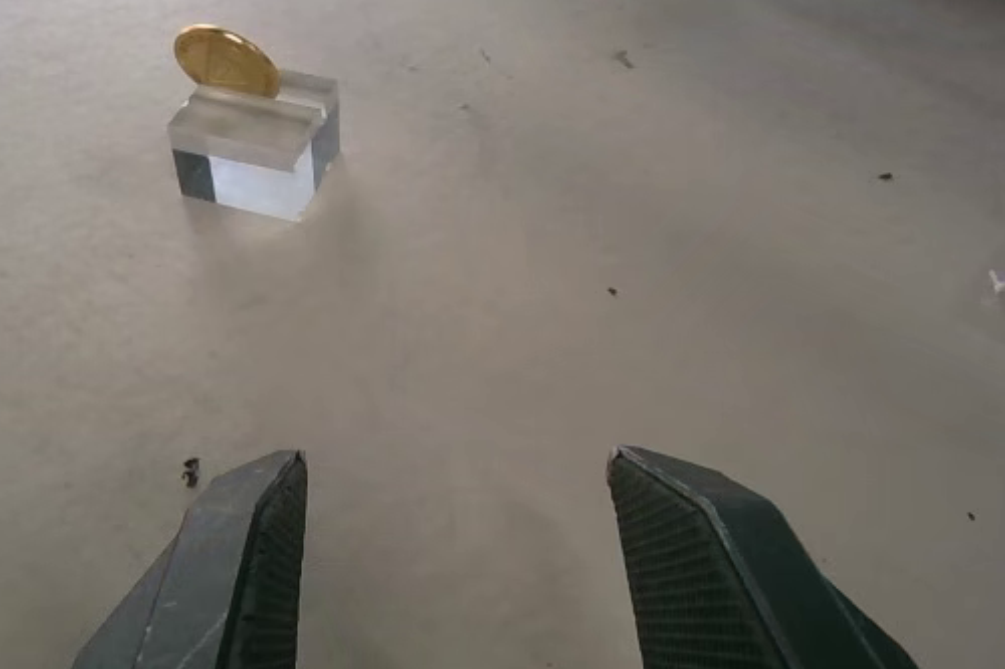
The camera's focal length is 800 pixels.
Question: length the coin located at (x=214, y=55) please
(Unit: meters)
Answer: 0.021 meters

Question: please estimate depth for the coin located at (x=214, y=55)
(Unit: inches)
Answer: 6.4 inches

